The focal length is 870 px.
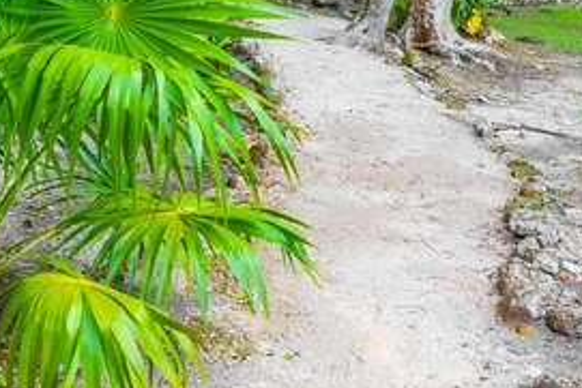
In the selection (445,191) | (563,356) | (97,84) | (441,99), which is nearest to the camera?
(97,84)

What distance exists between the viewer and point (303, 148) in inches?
237

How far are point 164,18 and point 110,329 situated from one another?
2.64ft

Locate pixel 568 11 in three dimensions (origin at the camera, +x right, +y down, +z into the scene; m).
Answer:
(6.14, -4.05, 19.02)

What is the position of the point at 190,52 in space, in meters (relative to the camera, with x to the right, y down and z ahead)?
(-0.26, -0.36, 2.19)

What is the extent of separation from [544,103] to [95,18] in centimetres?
708

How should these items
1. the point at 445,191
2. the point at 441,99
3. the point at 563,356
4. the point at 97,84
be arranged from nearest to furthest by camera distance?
1. the point at 97,84
2. the point at 563,356
3. the point at 445,191
4. the point at 441,99

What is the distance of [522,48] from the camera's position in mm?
13072

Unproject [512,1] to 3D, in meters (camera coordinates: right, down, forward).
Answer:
(5.67, -4.96, 21.95)

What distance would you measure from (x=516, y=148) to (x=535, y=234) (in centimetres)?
210

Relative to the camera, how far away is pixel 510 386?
3269 millimetres

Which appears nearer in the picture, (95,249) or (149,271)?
(149,271)

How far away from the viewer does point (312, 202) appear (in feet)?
16.4

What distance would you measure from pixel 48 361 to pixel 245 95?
0.82 metres

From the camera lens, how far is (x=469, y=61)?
34.1 ft

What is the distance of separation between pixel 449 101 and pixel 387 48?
7.35ft

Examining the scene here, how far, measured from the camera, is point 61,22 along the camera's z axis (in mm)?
2237

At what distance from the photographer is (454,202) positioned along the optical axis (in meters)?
5.29

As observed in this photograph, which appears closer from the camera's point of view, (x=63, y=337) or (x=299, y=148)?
(x=63, y=337)

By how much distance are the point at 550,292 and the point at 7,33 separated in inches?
107

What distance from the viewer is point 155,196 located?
2.74 m

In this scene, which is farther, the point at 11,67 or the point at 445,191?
the point at 445,191

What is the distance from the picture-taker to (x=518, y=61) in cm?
1126
